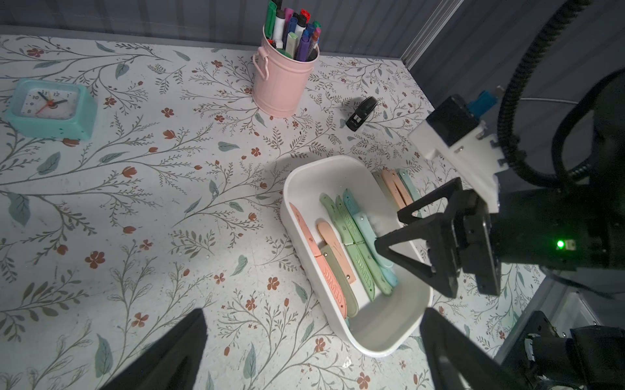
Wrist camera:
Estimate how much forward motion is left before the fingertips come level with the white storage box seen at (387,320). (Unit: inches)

5.5

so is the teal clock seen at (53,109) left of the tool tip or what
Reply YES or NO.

YES

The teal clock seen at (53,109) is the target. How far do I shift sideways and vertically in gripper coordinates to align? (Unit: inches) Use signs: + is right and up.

[-12.1, 2.2]

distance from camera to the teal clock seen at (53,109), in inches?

10.2

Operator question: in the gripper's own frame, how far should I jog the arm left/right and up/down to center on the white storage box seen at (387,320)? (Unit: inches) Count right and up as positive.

[4.2, -7.9]

